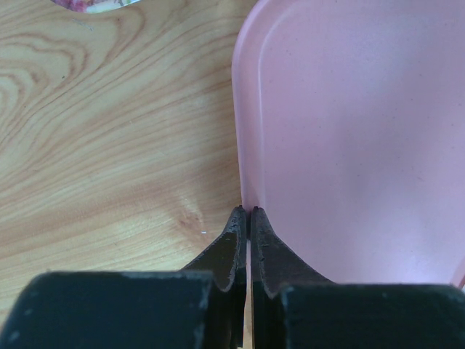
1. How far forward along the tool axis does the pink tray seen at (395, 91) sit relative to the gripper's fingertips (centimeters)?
around 3 cm
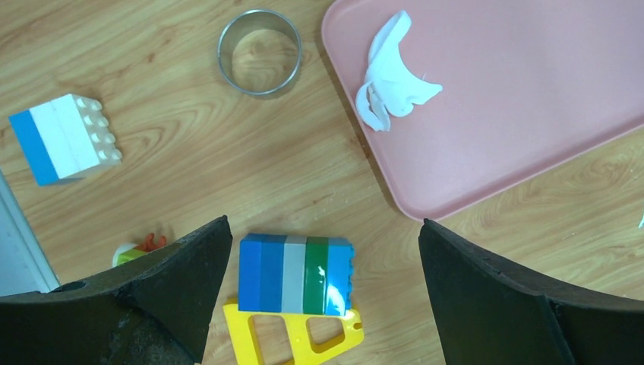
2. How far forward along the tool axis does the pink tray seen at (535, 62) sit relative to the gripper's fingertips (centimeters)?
around 20 cm
